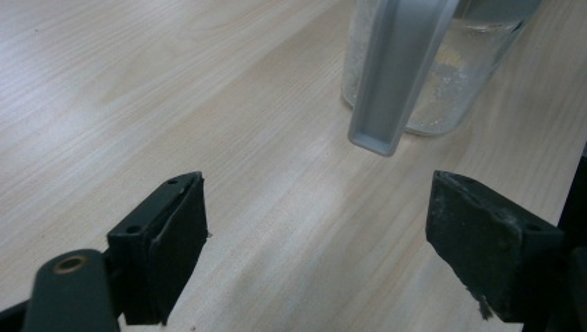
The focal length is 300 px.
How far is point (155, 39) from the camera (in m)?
0.227
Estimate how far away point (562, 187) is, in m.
0.150
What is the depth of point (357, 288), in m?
0.125
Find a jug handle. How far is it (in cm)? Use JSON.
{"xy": [410, 22], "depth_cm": 9.7}
